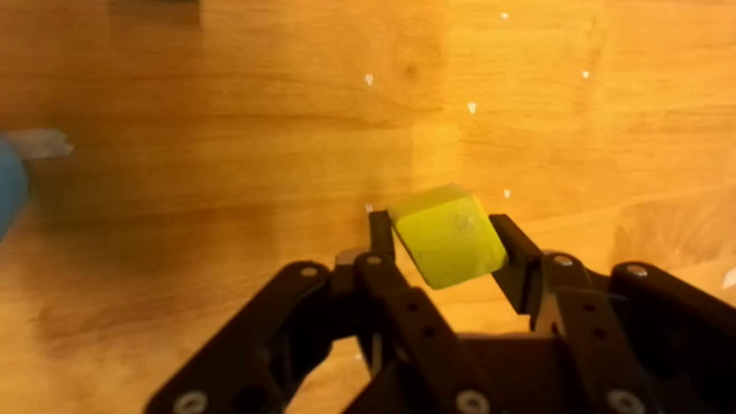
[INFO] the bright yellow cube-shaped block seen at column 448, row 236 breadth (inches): 1.2
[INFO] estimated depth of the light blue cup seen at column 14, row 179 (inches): 6.8
